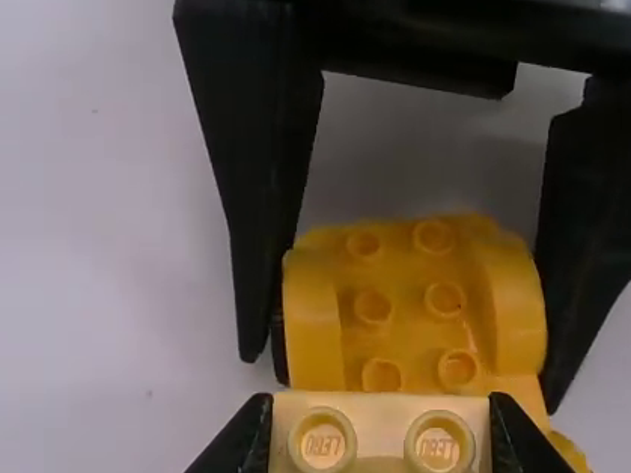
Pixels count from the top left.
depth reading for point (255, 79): 0.110 metres.
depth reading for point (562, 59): 0.109 metres.
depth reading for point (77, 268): 0.166 metres.
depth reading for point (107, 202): 0.174 metres.
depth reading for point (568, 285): 0.120 metres.
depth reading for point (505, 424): 0.079 metres.
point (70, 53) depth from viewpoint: 0.200 metres.
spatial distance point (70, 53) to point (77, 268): 0.080 metres.
